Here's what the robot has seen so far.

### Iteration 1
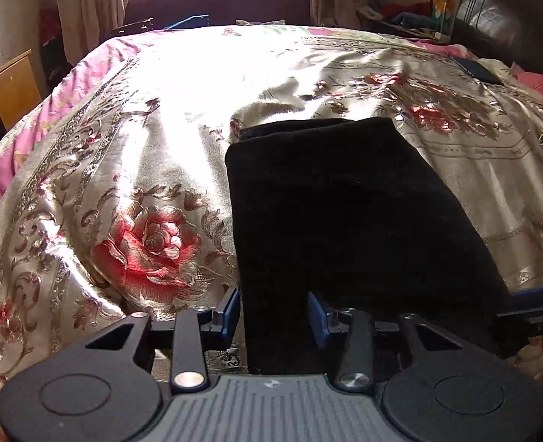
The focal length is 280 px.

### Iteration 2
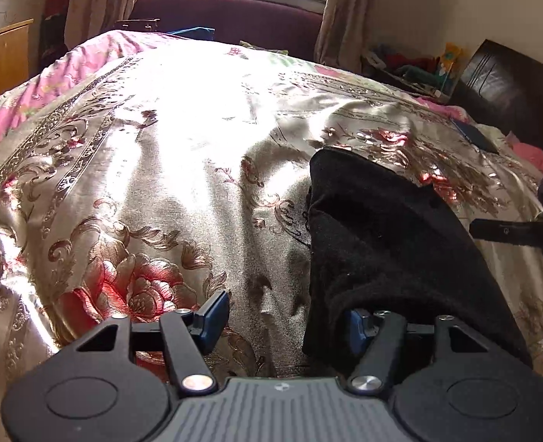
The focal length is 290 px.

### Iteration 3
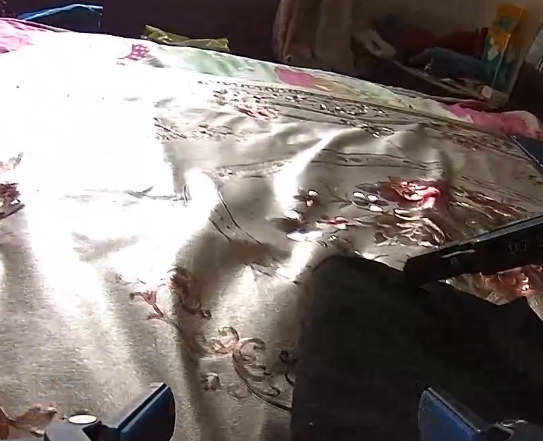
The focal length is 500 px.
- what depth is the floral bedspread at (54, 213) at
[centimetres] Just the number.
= 36.3
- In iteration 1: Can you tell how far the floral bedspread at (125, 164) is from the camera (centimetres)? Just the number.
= 28.9
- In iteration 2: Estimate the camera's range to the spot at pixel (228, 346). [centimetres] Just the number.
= 17.0
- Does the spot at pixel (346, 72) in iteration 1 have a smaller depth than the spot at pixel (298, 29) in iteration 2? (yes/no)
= Yes
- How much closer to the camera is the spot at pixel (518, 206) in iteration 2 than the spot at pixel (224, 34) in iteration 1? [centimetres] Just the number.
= 35.4
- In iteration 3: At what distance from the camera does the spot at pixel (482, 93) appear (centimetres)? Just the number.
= 173.2
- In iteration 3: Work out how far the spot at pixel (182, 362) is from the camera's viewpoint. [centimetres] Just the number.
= 26.0
